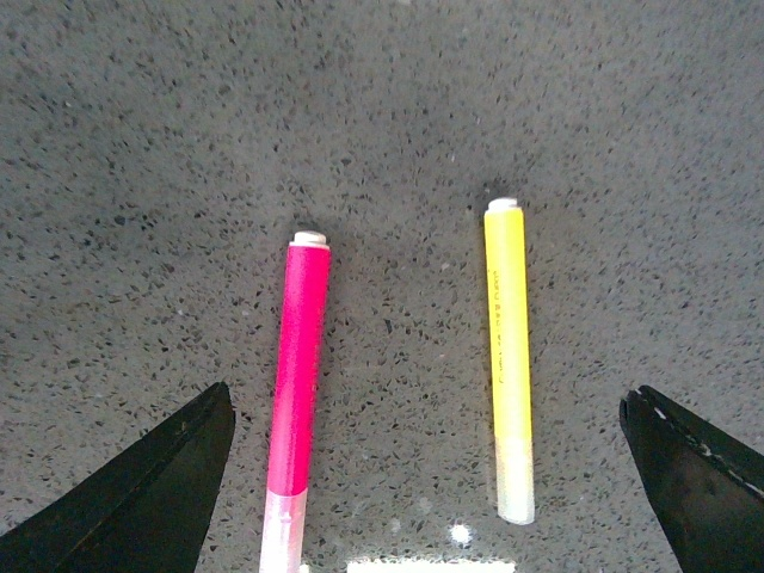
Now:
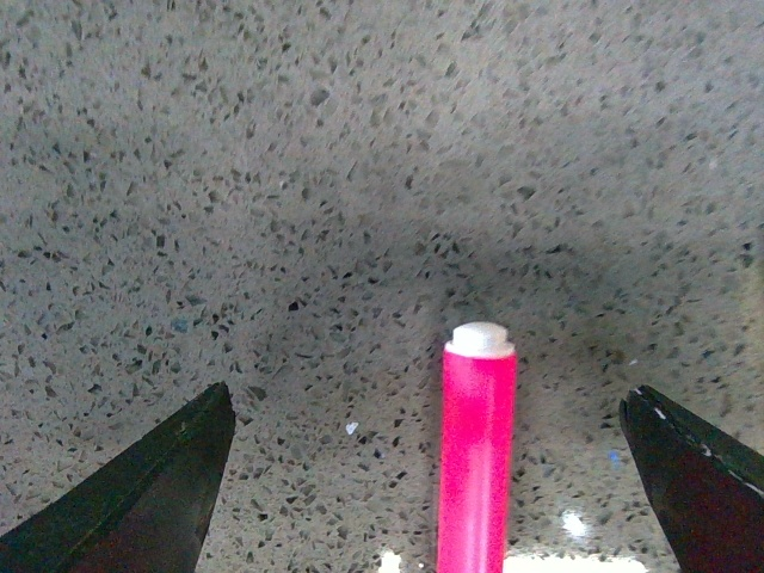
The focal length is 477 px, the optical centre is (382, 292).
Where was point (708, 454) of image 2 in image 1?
on the gripper
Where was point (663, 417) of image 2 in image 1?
on the gripper
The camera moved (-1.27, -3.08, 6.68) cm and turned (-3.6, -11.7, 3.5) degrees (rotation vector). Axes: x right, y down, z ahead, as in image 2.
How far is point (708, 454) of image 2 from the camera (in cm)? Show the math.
Same point in image 1: it moves with the camera, so can't triangulate
Estimated depth ≈ 7.5 cm
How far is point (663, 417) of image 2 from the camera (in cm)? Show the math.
Same point in image 1: it moves with the camera, so can't triangulate
Estimated depth ≈ 8.7 cm
